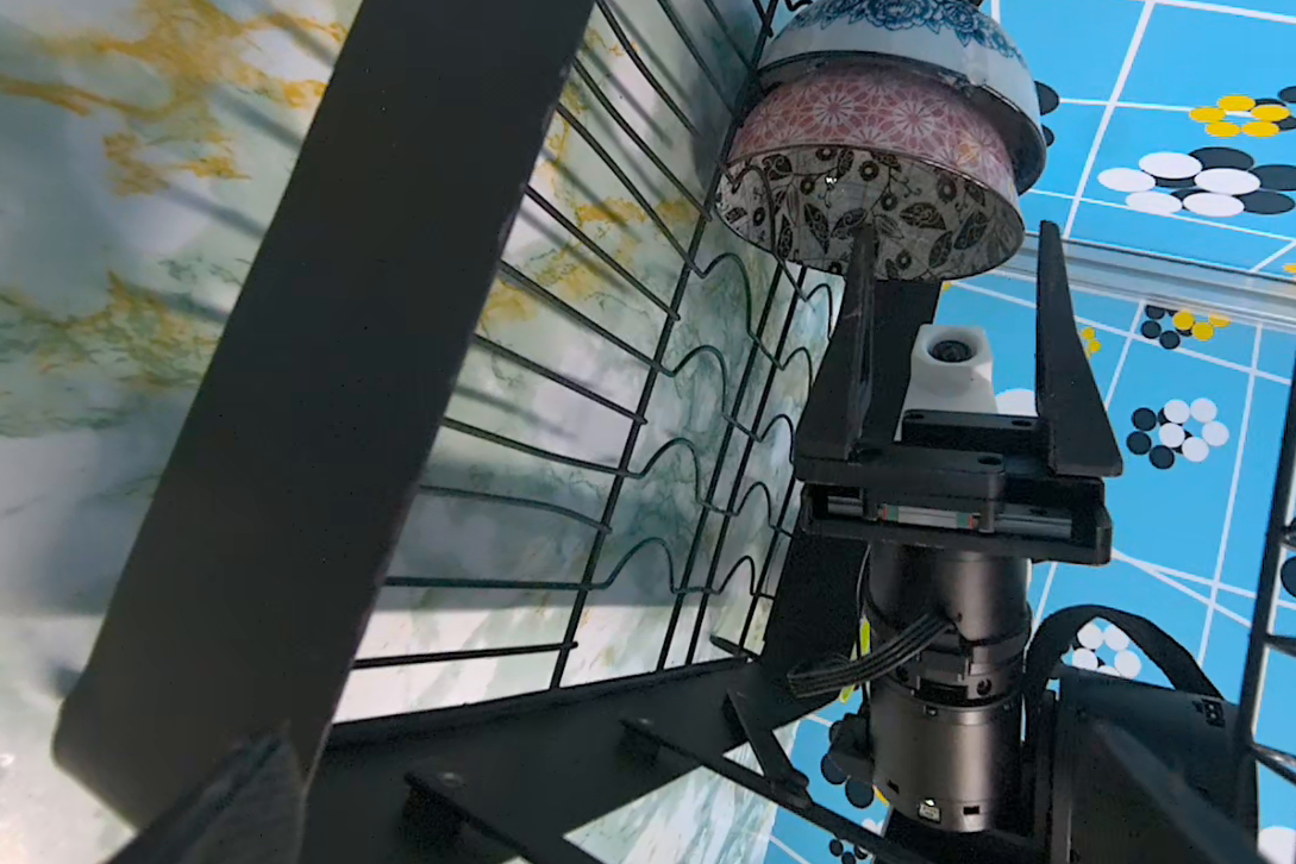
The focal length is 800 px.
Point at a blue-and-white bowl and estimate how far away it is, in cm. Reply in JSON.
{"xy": [900, 19], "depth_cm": 27.9}
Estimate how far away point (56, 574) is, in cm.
13.8
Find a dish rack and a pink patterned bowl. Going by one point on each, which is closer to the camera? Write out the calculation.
Dish rack: pixel (418, 144), depth ~ 13.4 cm
Pink patterned bowl: pixel (864, 144), depth ~ 26.7 cm
Depths: 13.4 < 26.7
Answer: dish rack
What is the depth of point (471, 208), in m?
0.125
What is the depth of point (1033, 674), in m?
0.304
